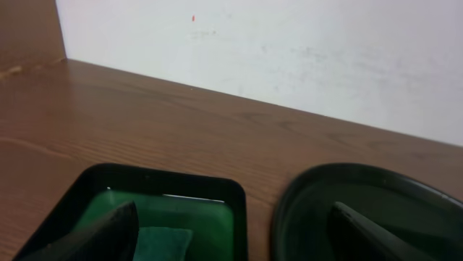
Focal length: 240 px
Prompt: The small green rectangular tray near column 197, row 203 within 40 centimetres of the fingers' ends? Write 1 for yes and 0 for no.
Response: 1

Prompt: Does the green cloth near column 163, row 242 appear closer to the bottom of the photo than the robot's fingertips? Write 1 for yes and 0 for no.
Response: 1.

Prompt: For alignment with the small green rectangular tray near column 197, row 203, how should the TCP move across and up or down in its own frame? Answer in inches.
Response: Left by 1.8 inches, down by 5.7 inches.

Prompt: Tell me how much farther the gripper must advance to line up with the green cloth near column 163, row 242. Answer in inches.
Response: 3.5 inches.

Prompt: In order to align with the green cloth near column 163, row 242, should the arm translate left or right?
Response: Left.

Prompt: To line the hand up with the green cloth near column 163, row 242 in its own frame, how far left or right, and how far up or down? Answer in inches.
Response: Left by 2.7 inches, down by 5.1 inches.

